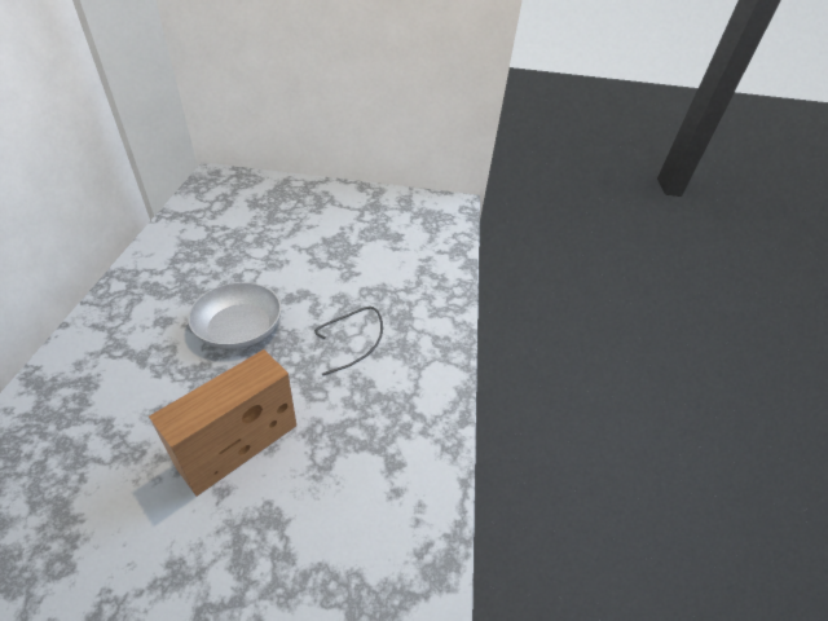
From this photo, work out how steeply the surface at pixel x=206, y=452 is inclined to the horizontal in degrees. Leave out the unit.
90
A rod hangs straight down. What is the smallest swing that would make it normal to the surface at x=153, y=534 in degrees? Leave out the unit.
0
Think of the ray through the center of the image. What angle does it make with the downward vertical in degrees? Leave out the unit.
46
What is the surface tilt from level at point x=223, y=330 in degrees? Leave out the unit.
0
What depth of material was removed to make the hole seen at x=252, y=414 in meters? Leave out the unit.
0.01
